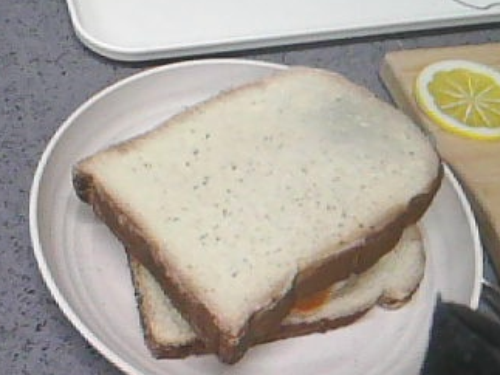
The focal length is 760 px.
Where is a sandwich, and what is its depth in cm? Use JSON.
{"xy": [265, 197], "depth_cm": 30.9}
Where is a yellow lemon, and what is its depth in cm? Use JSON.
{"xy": [463, 96], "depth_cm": 40.8}
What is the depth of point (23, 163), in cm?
38.0
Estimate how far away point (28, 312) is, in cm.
32.4
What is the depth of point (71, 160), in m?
0.364
